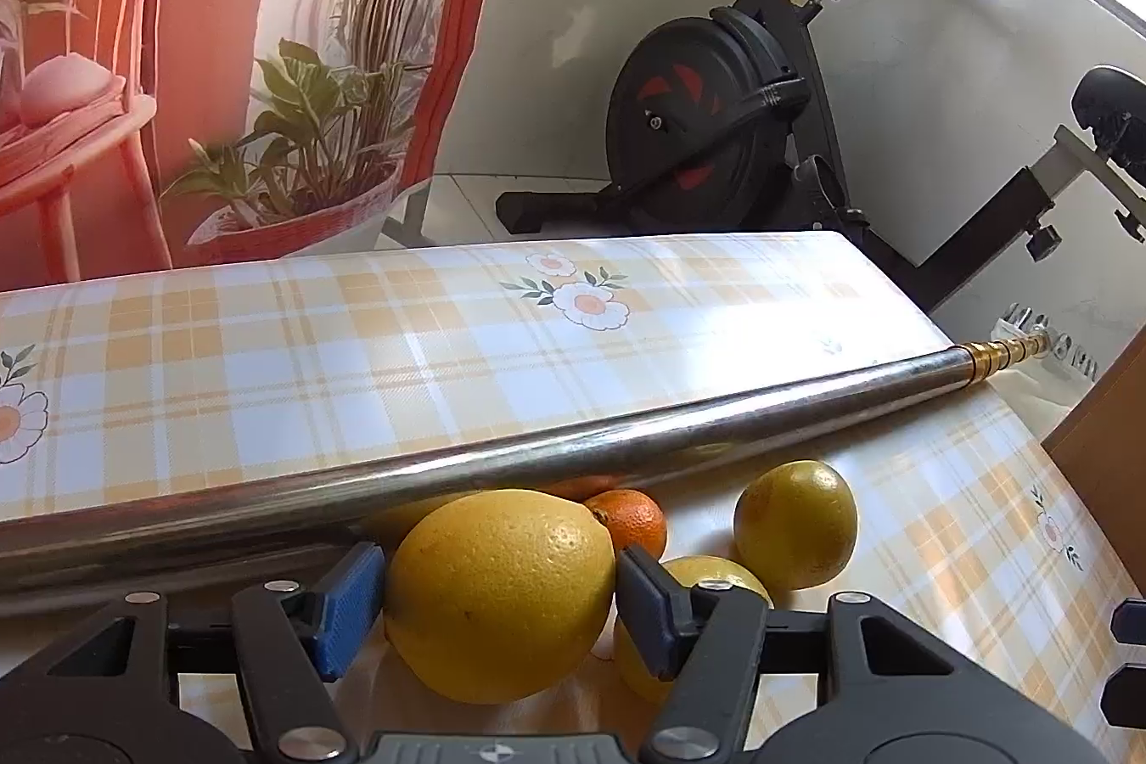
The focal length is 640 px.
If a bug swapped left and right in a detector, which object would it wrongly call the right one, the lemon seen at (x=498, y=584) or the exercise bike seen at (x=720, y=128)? the lemon
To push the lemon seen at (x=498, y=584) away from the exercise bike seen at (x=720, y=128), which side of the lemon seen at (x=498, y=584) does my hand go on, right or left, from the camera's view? right
